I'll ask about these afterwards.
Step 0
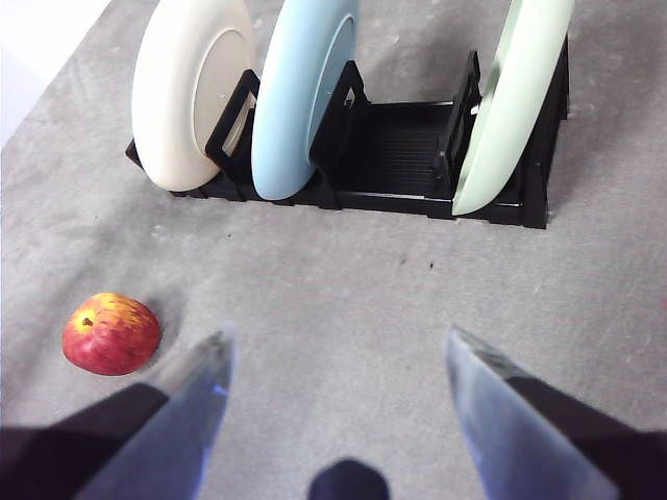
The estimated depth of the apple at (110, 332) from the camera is 39.5 cm.
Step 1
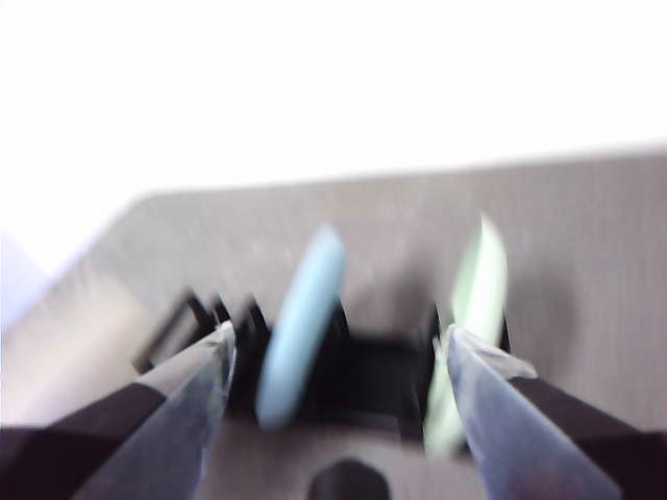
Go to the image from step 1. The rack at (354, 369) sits 53.7 cm from the camera.
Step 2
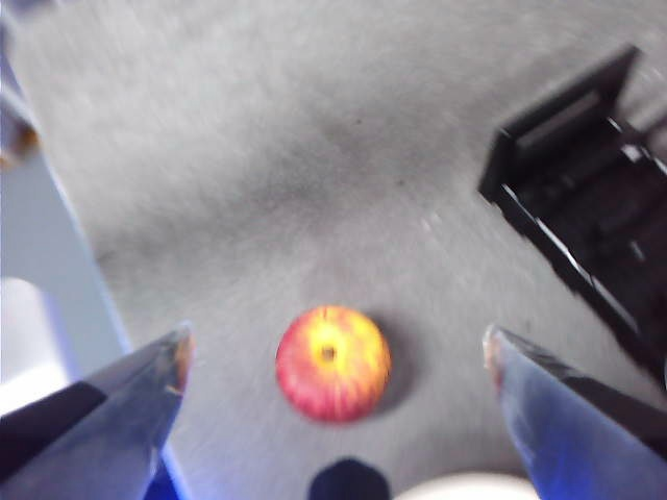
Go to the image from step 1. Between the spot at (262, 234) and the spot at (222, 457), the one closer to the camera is the spot at (222, 457).
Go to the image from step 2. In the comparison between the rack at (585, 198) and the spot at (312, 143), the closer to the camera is the rack at (585, 198).
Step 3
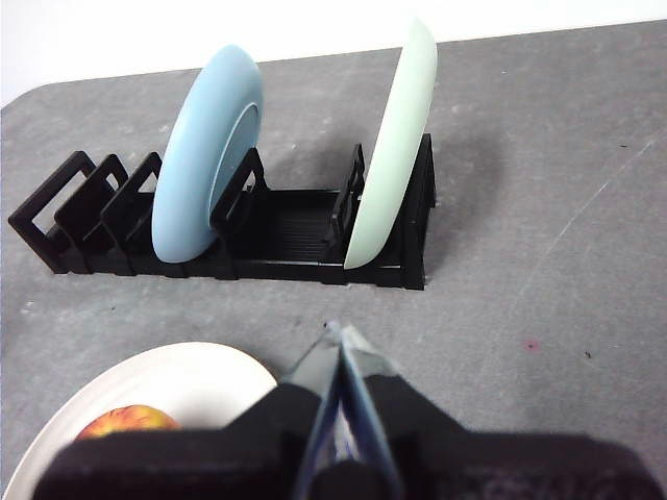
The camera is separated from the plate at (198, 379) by 36.9 cm.
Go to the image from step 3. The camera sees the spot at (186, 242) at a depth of 38.6 cm.
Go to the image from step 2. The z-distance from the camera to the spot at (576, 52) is 42.3 cm.
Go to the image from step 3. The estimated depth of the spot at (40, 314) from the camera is 47.2 cm.
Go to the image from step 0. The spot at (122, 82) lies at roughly 73.1 cm from the camera.
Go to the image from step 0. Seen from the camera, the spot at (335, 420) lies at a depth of 34.8 cm.
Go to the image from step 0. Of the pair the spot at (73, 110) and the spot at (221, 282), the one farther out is the spot at (73, 110).
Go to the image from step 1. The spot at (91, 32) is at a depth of 84.7 cm.
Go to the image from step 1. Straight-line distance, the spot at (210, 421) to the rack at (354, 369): 43.9 cm.
